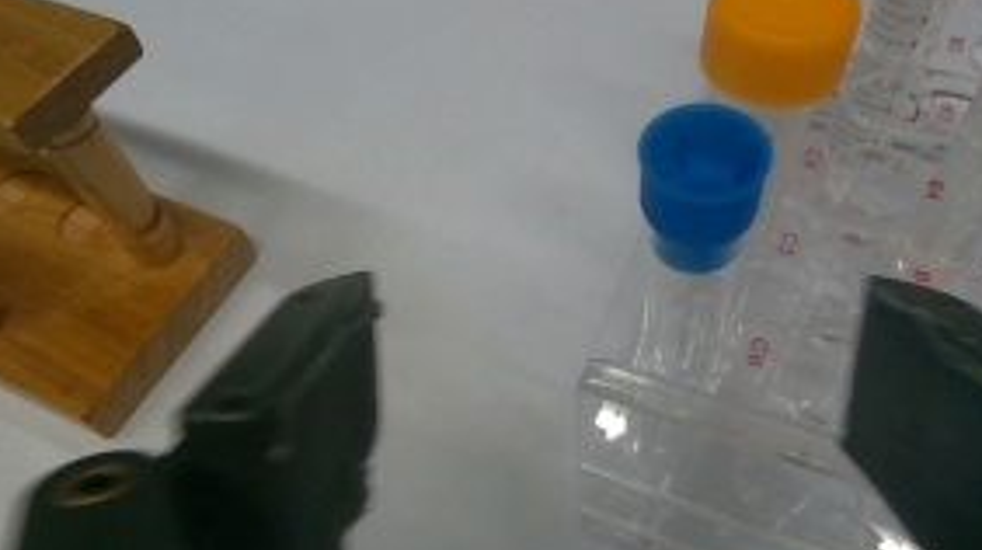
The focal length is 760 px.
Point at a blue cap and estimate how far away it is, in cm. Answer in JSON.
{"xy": [701, 147], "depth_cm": 9.5}
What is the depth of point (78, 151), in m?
0.177
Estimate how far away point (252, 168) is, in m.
0.257
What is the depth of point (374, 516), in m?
0.187
